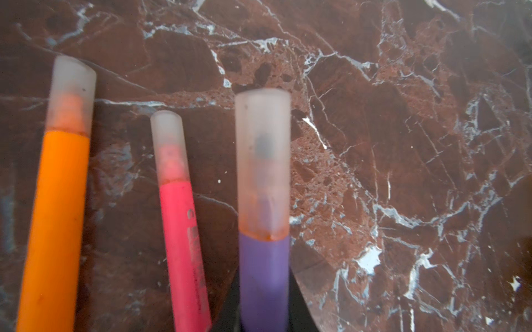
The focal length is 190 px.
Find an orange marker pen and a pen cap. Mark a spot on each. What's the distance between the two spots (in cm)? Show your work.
Orange marker pen: pixel (47, 306), depth ~ 7.0 cm
Pen cap: pixel (71, 104), depth ~ 8.7 cm
Gap in the image plane ~ 7.7 cm
Depth gap = 8.7 - 7.0 = 1.7 cm
Straight-line distance = sqrt(gap in the image plane**2 + depth gap**2) = sqrt(7.7**2 + 1.7**2) = 7.9 cm
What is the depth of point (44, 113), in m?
0.094
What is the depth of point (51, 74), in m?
0.098
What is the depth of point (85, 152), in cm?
8.9
